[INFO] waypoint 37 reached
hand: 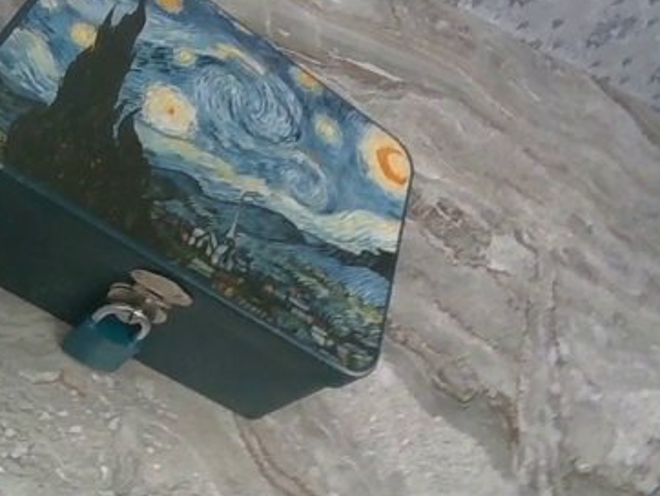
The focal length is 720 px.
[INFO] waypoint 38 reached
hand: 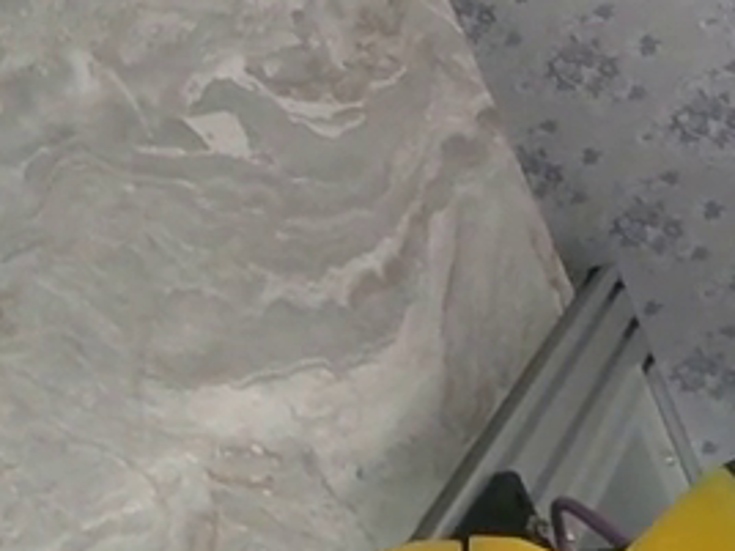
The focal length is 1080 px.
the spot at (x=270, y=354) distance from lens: 45.1 cm
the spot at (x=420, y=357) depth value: 53.4 cm
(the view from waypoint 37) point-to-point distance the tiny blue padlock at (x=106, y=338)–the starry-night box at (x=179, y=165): 7.1 cm
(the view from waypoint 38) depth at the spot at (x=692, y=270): 70.8 cm
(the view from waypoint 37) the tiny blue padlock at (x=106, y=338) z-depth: 26.3 cm
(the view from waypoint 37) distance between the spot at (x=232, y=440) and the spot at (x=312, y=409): 4.8 cm
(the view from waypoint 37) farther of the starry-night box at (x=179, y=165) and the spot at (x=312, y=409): The spot at (x=312, y=409)
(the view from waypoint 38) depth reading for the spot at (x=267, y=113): 47.7 cm
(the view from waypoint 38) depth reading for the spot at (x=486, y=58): 70.8 cm
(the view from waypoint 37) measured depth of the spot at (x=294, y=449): 32.4 cm
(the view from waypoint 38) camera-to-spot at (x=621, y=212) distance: 71.3 cm
